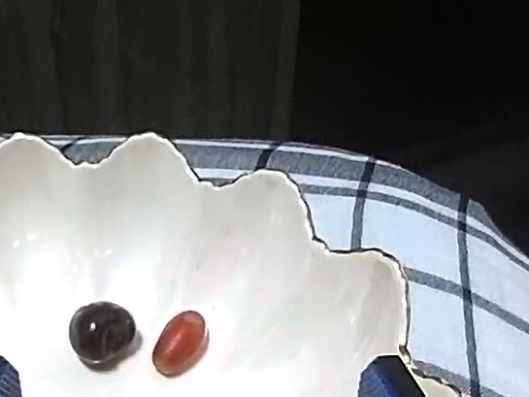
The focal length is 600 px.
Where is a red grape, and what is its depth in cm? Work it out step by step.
Location: (181, 343)
Edge pixels: (156, 369), (204, 320)
Apparent size = √((204 - 156)² + (369 - 320)²) = 69 px
Actual size ≈ 3.0 cm
Distance from the camera = focal length × actual size / apparent size = 600 × 3.0 / 69 = 26.1 cm
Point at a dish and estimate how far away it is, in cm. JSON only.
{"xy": [259, 212], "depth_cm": 25.2}
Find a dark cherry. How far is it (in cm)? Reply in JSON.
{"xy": [101, 332], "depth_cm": 24.6}
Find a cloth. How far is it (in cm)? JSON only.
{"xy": [501, 298], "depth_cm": 27.7}
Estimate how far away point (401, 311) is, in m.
0.200
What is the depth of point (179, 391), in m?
0.248
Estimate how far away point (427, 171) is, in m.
0.581
